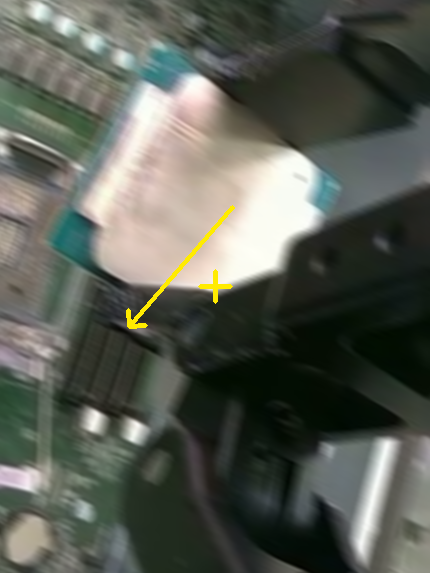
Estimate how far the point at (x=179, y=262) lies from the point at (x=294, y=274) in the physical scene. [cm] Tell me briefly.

About 5.5 cm apart.

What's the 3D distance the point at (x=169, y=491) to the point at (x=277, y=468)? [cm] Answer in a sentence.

The distance is about 1.5 cm.

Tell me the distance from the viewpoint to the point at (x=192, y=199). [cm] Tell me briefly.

14.5 cm or so.

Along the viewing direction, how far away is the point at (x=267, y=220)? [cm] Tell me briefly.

About 15.4 cm.

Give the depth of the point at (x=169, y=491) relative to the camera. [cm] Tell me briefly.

Roughly 10.0 cm from the viewpoint.

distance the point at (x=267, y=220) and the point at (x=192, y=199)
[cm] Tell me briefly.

About 1.8 cm, straight-line.

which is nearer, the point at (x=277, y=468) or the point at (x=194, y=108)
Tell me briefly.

Looks like the point at (x=277, y=468).

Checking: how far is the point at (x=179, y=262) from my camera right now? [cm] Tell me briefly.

Somewhere near 14.4 cm.

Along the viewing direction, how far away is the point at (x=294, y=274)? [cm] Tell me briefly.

Roughly 9.1 cm.

